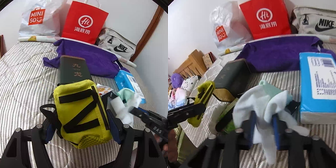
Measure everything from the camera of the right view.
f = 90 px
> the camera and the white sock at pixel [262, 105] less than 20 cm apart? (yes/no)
yes
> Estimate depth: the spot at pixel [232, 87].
21 cm
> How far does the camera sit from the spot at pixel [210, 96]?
17 cm
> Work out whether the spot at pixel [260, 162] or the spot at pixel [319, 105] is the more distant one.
the spot at pixel [260, 162]
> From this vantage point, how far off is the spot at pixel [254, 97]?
13 cm
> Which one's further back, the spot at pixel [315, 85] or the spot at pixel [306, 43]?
the spot at pixel [306, 43]
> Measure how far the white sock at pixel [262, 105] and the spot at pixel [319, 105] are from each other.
8 cm
